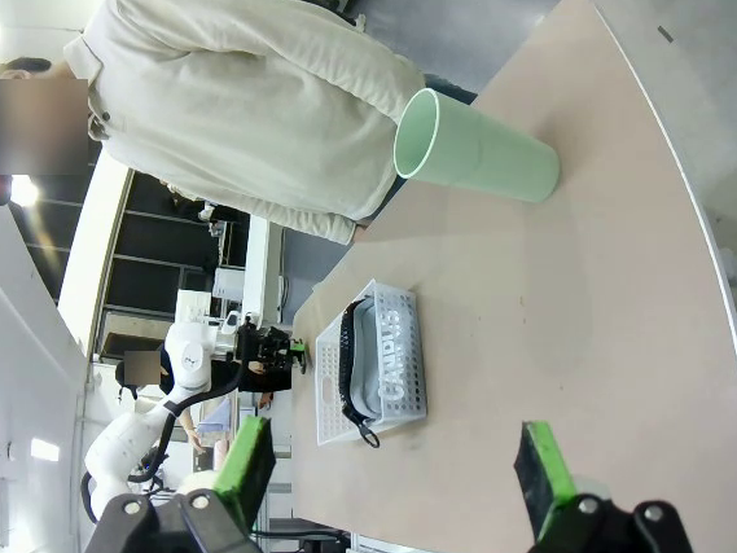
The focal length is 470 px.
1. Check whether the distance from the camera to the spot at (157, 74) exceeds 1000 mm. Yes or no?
no
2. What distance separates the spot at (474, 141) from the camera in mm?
364 mm
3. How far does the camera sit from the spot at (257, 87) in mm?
692 mm
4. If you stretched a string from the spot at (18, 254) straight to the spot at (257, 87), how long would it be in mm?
4049 mm
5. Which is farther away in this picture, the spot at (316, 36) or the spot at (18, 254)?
the spot at (18, 254)
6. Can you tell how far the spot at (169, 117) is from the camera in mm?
694 mm
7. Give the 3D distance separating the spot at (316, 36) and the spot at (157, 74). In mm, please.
255 mm
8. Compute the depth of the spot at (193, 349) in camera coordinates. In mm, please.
1057 mm
